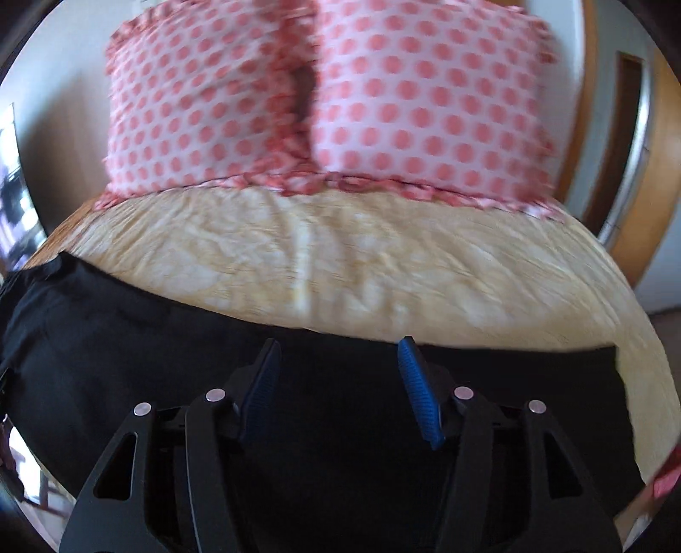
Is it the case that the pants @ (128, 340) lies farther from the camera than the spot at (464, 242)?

Nope.

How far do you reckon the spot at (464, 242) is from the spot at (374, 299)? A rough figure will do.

14 centimetres.

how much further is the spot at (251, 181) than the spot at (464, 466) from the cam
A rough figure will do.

32 centimetres.

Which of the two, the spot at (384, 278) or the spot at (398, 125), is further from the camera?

The spot at (398, 125).

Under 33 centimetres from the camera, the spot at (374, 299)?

Yep.

